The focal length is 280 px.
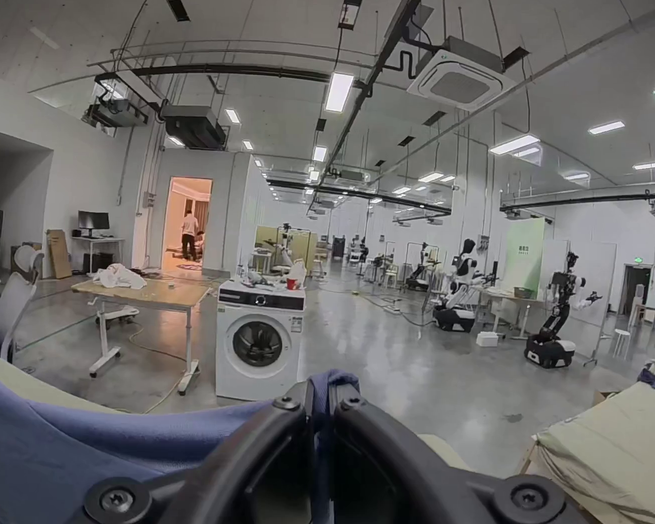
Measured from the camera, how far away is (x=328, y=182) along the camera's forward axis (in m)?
8.377

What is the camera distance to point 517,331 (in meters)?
4.510

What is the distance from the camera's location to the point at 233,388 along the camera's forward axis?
6.090 feet

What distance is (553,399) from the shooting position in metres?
2.025

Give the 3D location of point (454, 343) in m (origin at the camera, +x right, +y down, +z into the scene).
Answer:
(1.853, 1.189, 3.802)

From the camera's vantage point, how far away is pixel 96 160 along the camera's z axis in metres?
4.577

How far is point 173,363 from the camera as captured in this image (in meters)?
2.221

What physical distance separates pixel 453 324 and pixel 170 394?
4.140 metres

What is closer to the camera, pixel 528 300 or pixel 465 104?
pixel 465 104

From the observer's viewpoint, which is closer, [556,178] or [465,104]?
[465,104]

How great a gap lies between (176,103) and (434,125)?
23.745 ft

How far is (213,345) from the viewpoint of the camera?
2850 mm

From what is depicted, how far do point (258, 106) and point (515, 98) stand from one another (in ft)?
23.418

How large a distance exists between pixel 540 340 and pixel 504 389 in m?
1.285

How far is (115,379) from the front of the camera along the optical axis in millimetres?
1691

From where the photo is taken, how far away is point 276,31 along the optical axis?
436.6 cm

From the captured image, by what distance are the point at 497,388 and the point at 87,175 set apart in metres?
7.727

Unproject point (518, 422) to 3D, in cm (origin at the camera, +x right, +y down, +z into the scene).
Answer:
(155.4, 131.1, 173.3)

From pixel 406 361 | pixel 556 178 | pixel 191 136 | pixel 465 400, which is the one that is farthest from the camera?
pixel 556 178

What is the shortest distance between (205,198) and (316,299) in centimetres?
416.1

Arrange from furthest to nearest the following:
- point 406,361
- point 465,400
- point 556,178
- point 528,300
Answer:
1. point 556,178
2. point 528,300
3. point 406,361
4. point 465,400

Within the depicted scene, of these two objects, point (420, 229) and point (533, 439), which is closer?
point (533, 439)

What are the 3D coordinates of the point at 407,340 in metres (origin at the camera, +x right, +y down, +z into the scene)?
(1.128, 1.109, 3.817)
